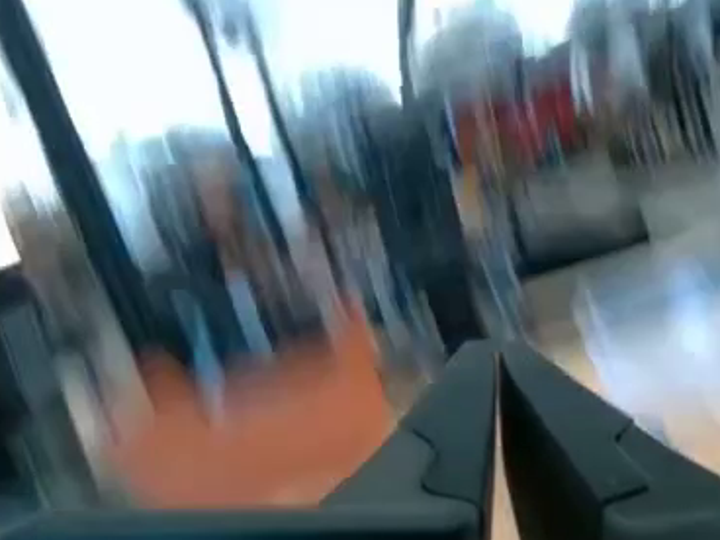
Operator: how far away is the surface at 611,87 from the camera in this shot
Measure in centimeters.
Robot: 340.7
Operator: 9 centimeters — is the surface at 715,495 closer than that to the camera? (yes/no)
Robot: yes
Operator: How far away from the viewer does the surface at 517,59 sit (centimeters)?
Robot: 333.1
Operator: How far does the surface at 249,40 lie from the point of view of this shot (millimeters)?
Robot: 2779
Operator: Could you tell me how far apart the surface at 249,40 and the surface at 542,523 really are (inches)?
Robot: 115.4
